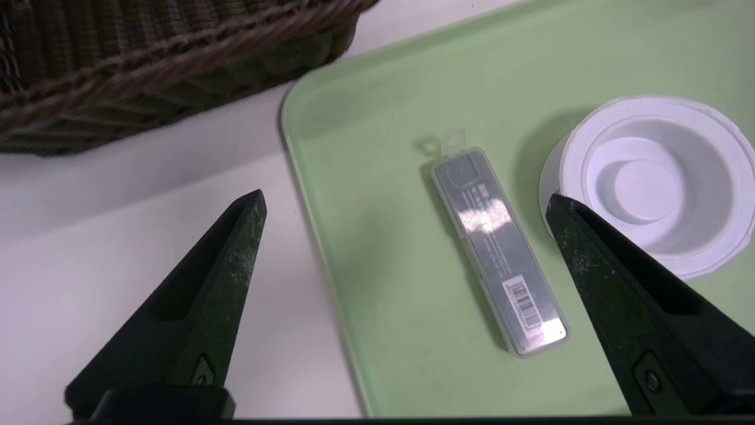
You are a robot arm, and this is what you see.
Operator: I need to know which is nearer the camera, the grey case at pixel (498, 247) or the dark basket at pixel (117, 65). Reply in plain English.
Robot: In the depth comparison of the grey case at pixel (498, 247) and the dark basket at pixel (117, 65), the closer one is the dark basket.
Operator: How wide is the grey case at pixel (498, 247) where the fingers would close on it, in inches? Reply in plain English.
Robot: The width of the grey case at pixel (498, 247) is 1.3 inches.
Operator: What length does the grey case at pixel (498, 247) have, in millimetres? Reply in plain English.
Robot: The object referred to as the grey case at pixel (498, 247) is roughly 124 millimetres long.
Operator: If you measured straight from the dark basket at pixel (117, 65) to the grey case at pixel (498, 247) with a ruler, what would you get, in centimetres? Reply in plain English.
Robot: The distance of the dark basket at pixel (117, 65) from the grey case at pixel (498, 247) is about 21.4 centimetres.
